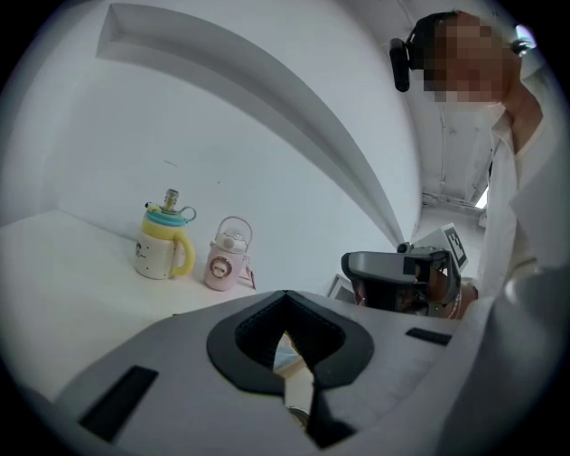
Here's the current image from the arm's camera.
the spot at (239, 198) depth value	482 mm
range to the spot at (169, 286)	250 mm
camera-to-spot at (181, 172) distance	352 mm
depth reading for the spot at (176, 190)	359 mm
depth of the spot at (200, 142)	356 mm
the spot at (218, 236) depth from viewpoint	332 mm
